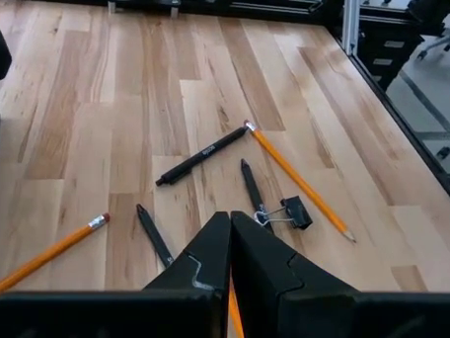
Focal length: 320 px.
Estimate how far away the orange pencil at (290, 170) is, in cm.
37.4
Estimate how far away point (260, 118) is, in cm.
42.6
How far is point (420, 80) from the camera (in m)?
2.356
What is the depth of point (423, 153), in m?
0.435
